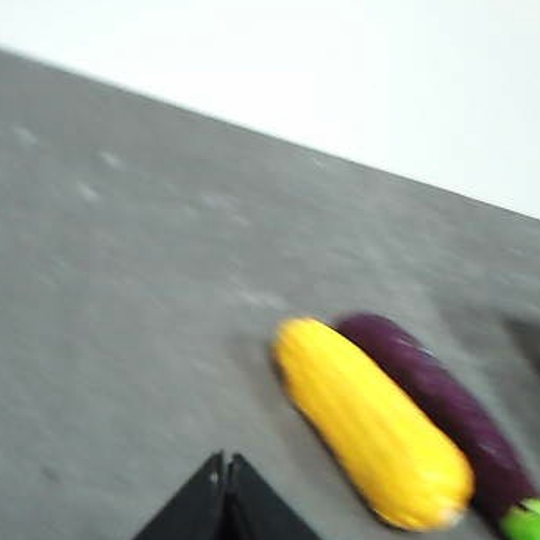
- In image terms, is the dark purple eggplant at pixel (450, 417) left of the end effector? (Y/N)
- N.
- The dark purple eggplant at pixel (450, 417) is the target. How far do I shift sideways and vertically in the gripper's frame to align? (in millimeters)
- In the gripper's own frame, pointing the fingers straight at the dark purple eggplant at pixel (450, 417) calls for a shift of 112 mm right and 90 mm down.
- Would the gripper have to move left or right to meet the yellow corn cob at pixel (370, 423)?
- For the yellow corn cob at pixel (370, 423), it's right.
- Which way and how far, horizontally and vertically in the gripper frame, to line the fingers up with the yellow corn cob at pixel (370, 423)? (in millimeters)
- The sideways and vertical offset from the gripper's axis to the yellow corn cob at pixel (370, 423) is 66 mm right and 80 mm down.
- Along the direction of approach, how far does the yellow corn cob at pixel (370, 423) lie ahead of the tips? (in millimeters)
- Estimated 174 mm.
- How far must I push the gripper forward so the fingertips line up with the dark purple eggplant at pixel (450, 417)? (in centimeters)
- The dark purple eggplant at pixel (450, 417) is 20.2 cm ahead.
